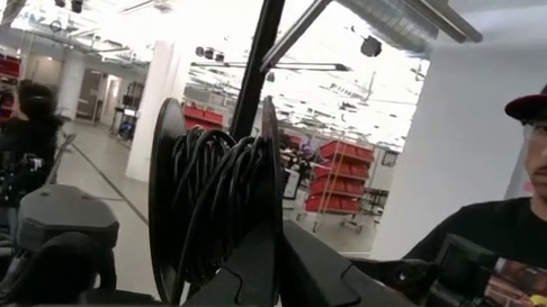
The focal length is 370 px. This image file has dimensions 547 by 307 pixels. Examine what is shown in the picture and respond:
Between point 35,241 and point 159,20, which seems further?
point 159,20

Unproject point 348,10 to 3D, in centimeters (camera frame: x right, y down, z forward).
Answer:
(67.1, -129.5, 344.6)

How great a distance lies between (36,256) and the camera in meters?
0.213

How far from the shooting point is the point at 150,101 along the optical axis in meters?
5.172

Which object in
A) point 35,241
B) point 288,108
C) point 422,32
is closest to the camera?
point 35,241

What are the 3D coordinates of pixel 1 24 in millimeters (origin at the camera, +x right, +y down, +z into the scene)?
(-3742, -1789, 4779)

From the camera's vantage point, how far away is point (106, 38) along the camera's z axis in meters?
5.243

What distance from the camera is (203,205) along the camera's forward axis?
0.109 m

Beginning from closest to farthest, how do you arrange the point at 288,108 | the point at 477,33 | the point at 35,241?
the point at 35,241 → the point at 477,33 → the point at 288,108

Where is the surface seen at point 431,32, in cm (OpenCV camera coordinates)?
(148.7, -114.5, 363.7)

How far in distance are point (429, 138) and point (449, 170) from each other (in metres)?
0.344

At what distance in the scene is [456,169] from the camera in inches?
125.84

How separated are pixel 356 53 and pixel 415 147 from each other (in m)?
1.442

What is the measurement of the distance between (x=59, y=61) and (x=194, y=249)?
6.013 metres

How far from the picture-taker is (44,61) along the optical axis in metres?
5.022

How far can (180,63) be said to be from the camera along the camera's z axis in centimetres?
510.0

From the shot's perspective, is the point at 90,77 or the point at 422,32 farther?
the point at 90,77

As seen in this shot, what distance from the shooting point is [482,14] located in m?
3.275

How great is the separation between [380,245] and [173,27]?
3.964 metres

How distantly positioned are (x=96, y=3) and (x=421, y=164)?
15.768 ft

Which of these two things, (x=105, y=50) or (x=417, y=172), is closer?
(x=417, y=172)

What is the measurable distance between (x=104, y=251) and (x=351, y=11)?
3.529 meters

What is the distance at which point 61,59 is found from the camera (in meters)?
5.098
